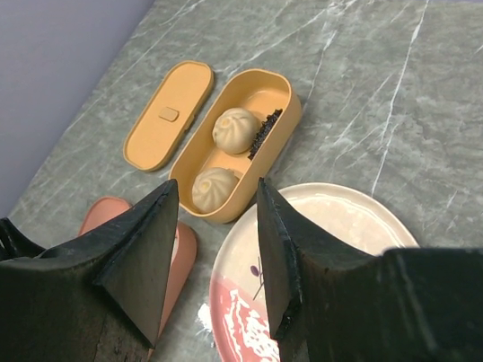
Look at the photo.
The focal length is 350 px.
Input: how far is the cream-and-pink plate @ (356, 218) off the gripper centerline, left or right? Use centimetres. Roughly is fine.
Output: 13 to the right
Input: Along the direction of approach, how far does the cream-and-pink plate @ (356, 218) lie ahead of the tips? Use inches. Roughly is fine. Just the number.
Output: 3
